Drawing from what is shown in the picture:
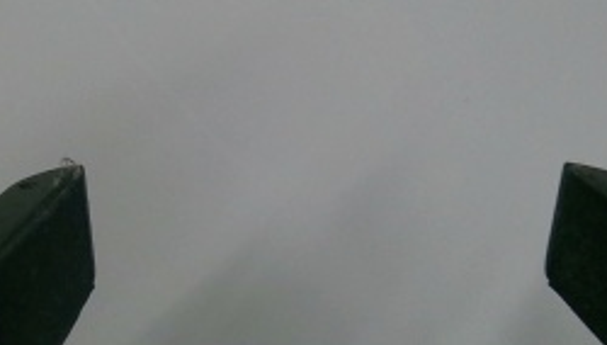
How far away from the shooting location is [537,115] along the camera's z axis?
17.8 cm

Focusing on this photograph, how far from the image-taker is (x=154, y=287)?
0.141 metres

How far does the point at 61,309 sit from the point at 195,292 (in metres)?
0.062

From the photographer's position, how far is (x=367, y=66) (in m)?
0.185

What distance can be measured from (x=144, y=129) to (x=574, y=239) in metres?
0.124

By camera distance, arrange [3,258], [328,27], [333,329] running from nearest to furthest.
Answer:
[3,258] < [333,329] < [328,27]

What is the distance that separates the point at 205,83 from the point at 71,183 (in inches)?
3.88

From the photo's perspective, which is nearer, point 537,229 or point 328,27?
point 537,229

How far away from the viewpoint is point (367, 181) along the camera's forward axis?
0.530 feet

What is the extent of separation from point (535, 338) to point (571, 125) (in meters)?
0.074

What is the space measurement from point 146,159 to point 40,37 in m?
0.070

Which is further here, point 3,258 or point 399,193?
point 399,193

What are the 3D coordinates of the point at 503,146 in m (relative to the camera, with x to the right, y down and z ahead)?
(0.063, -0.008, 0.171)

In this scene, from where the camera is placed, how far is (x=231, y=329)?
13.7cm

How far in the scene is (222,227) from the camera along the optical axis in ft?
0.496

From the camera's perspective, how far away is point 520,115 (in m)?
0.178

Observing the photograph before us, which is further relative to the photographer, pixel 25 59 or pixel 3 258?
pixel 25 59

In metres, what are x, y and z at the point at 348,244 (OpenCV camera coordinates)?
(0.012, 0.020, 0.151)

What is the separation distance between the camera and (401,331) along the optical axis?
13.9 centimetres

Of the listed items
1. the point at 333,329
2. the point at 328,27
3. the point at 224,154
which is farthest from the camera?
the point at 328,27

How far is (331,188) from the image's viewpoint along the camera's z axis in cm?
16.0

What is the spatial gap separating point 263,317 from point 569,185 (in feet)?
0.261

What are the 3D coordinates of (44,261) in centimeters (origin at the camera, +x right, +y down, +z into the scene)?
(-3.8, 1.3, 7.5)
